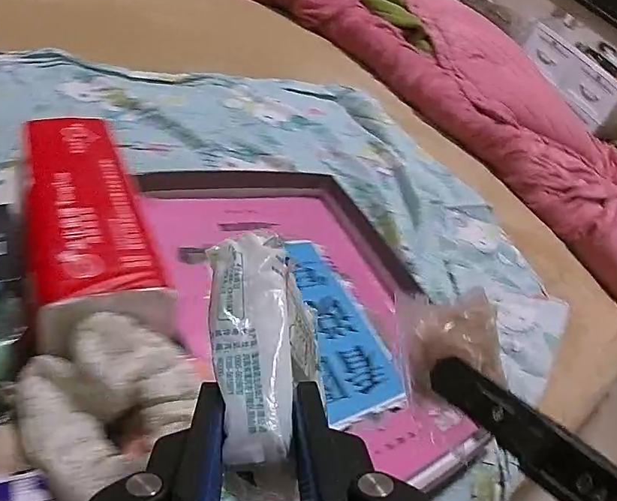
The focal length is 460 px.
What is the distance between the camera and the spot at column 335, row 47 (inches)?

38.3 in.

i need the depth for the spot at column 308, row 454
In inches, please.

3.5 in.

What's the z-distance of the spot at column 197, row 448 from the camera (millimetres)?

87 mm.

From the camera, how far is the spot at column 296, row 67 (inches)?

30.6 in.

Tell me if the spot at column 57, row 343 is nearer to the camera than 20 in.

Yes.

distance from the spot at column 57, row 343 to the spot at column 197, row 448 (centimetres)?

15.0 cm.

